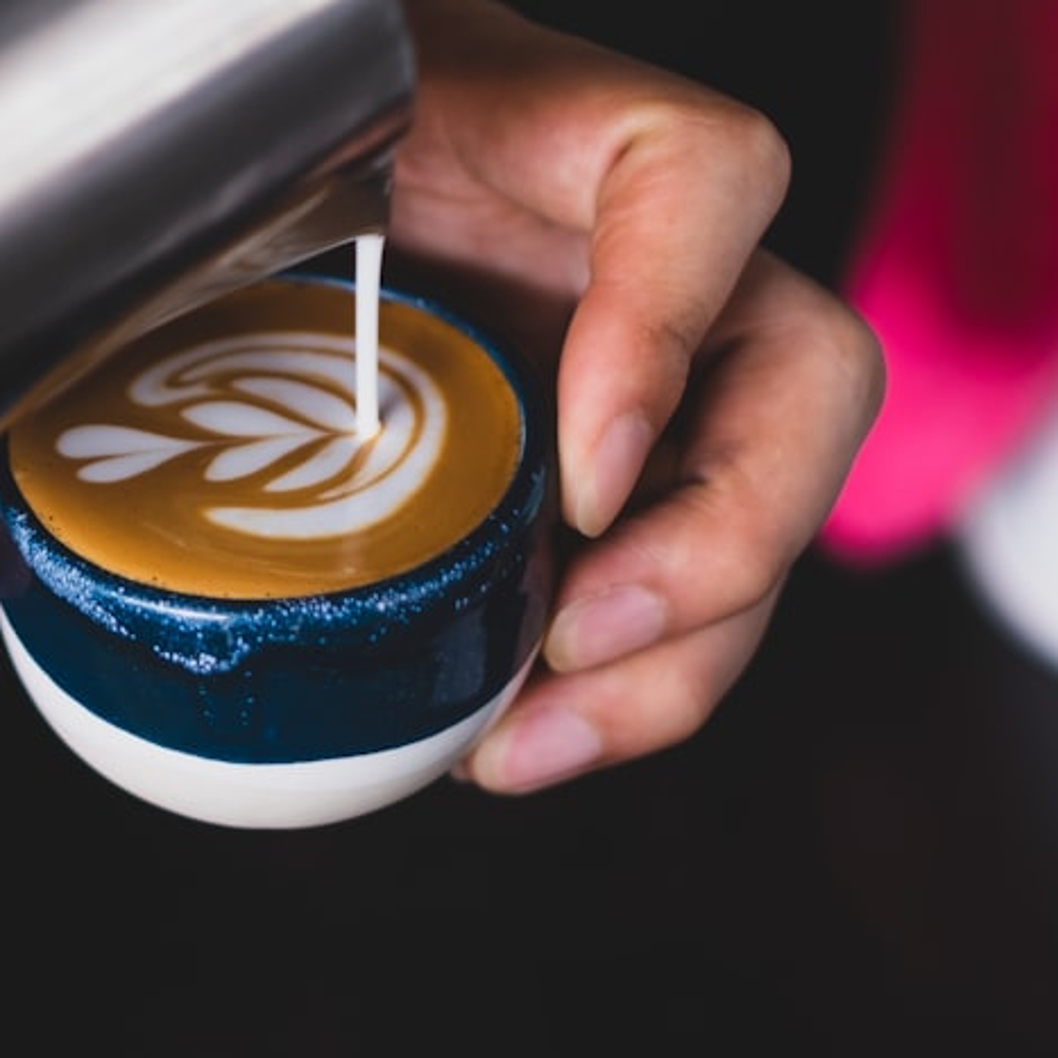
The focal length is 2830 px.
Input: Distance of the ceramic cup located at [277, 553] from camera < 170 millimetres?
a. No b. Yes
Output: a
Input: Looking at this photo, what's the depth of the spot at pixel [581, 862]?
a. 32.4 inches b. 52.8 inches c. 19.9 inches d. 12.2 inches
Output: c
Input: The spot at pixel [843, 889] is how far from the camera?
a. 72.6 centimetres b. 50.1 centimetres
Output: b
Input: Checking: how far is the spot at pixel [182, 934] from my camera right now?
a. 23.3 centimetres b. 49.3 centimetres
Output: b
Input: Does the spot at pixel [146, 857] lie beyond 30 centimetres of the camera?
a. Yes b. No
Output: a
